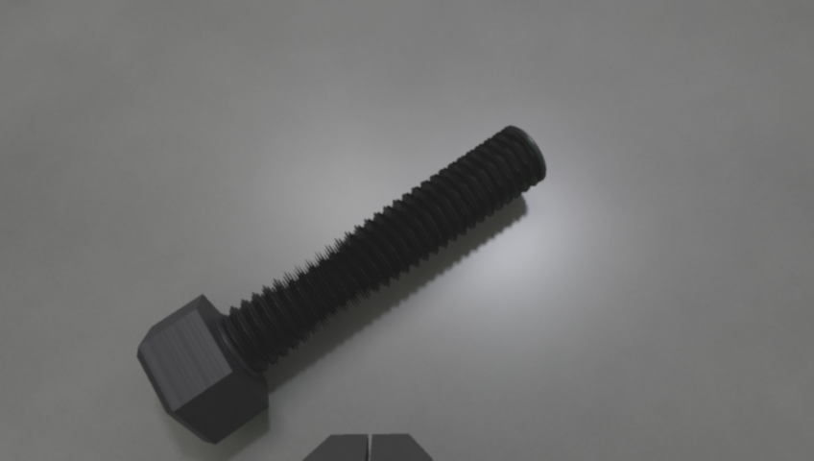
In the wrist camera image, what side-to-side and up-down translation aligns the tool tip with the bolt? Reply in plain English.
I'd say 2.7 centimetres to the left and 0.6 centimetres up.
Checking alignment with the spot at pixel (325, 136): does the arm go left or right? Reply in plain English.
Confirmed: left.
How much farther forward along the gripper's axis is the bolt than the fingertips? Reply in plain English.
2.1 centimetres in the pointing direction.
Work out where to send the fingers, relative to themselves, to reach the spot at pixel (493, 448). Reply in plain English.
Looks like 2.5 centimetres to the right, 2.0 centimetres down and 2.1 centimetres forward.
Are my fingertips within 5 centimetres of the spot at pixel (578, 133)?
nope
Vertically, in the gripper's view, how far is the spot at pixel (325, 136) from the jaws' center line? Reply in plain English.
Shift 3.9 centimetres up to line up.
